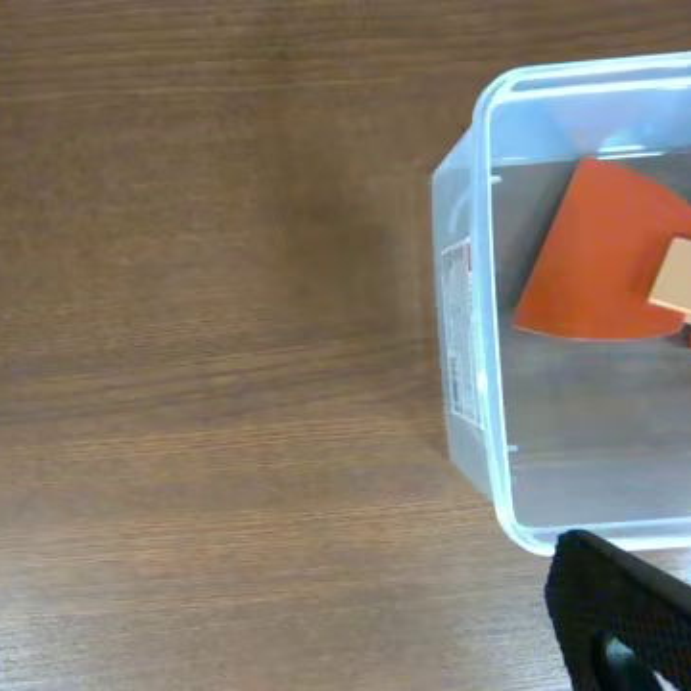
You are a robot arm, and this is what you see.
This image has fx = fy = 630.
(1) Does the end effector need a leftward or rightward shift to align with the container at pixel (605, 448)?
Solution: right
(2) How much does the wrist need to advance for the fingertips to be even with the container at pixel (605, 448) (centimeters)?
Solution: 20.4
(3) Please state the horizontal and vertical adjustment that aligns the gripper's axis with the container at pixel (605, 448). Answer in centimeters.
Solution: right by 18.6, then down by 12.3
